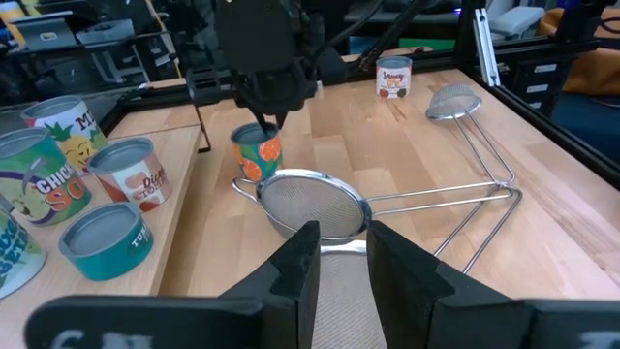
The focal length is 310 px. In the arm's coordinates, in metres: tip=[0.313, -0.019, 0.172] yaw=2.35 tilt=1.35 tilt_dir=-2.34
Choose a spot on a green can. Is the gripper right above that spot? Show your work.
Green can: pixel (44, 189)
Spot straight below the gripper: below the picture
Error right in the picture ≈ -0.289 m
Error up in the picture ≈ 0.174 m
Picture right, in the arm's axes = (cos(yaw), sin(yaw)) = (cos(2.35), sin(2.35)) = (-0.703, 0.711)
Picture up, in the arm's axes = (-sin(yaw), cos(yaw)) = (-0.711, -0.703)
Move = error right × picture right + error up × picture up = -0.289 × (-0.703, 0.711) + 0.174 × (-0.711, -0.703) = (0.079, -0.328) m
Goal = tip + move = (0.313, -0.019) + (0.079, -0.328) = (0.392, -0.347) m
Length of the move = √(0.079² + (-0.328)²) = 0.337 m
Lined up (within 0.02 m)? 0.337 ≥ 0.02, so no
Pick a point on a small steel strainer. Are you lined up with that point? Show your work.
Small steel strainer: pixel (302, 195)
Spot straight below the gripper: below the picture
Error right in the picture ≈ -0.031 m
Error up in the picture ≈ 0.172 m
Picture right, in the arm's axes = (cos(yaw), sin(yaw)) = (cos(2.35), sin(2.35)) = (-0.703, 0.711)
Picture up, in the arm's axes = (-sin(yaw), cos(yaw)) = (-0.711, -0.703)
Move = error right × picture right + error up × picture up = -0.031 × (-0.703, 0.711) + 0.172 × (-0.711, -0.703) = (-0.100, -0.143) m
Goal = tip + move = (0.313, -0.019) + (-0.100, -0.143) = (0.213, -0.162) m
Length of the move = √((-0.100)² + (-0.143)²) = 0.174 m
Lined up (within 0.02 m)? 0.174 ≥ 0.02, so no
